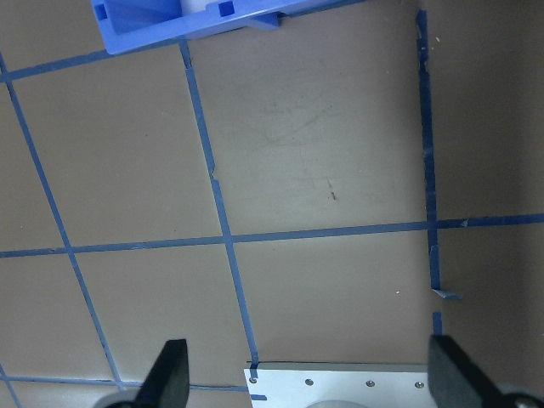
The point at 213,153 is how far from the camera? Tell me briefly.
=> The point at 213,153 sits 0.458 m from the camera.
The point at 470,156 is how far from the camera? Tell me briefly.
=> The point at 470,156 sits 0.398 m from the camera.
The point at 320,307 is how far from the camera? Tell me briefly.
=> The point at 320,307 sits 0.498 m from the camera.
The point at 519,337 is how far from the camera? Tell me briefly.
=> The point at 519,337 sits 0.453 m from the camera.
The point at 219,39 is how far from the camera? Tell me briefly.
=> The point at 219,39 sits 0.412 m from the camera.
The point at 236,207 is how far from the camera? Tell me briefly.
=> The point at 236,207 sits 0.476 m from the camera.
